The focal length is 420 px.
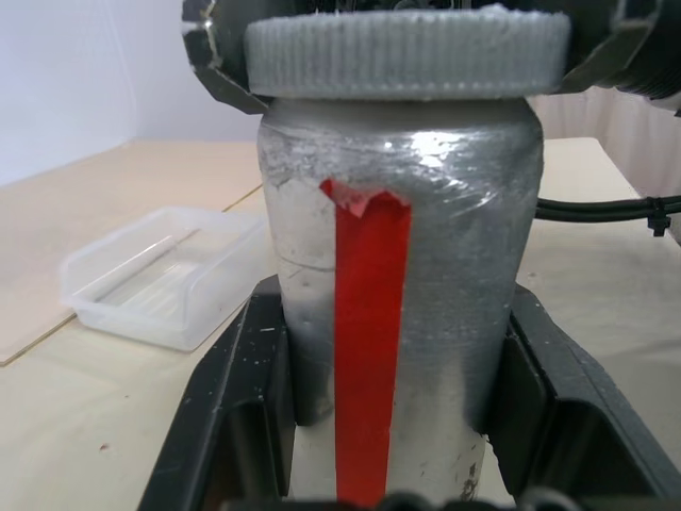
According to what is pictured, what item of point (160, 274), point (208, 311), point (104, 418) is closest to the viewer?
point (104, 418)

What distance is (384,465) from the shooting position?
0.233 feet

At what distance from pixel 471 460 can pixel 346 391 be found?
34 millimetres

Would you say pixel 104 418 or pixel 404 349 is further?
pixel 104 418

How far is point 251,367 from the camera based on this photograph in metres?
0.06

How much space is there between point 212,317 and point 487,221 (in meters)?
0.22

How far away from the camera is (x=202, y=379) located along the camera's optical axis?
63 millimetres

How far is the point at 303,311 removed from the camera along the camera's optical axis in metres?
0.07

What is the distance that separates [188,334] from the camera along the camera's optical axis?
0.768 ft

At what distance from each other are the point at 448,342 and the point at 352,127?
3.4 cm

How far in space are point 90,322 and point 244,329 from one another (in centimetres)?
23.2

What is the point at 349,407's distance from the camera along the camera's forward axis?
65 millimetres

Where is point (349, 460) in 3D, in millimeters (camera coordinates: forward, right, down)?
(70, 2, 35)

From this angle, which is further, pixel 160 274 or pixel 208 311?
pixel 160 274

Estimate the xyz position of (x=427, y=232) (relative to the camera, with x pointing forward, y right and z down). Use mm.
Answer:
(56, 12, -3)

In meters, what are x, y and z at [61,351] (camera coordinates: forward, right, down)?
(0.244, -0.162, 0.056)

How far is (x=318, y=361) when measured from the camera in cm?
7.0

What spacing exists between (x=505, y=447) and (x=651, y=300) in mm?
222

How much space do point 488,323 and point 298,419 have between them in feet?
0.13

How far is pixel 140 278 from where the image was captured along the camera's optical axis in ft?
1.00

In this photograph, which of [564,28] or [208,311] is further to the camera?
[208,311]

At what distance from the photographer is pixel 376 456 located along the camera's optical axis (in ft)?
0.23

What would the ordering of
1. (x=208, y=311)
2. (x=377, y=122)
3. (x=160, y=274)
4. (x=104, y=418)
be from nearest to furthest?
(x=377, y=122) < (x=104, y=418) < (x=208, y=311) < (x=160, y=274)
